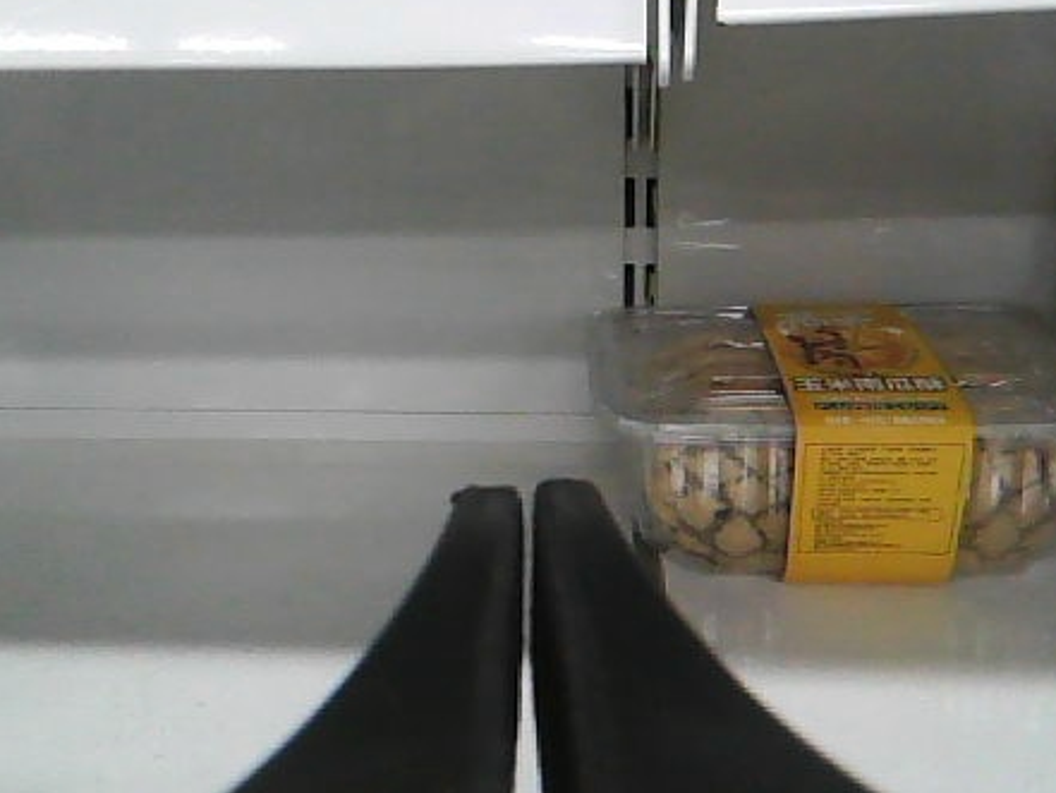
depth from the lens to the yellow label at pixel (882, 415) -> Roughly 19.5 in.
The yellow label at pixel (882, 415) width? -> Roughly 2.8 in.
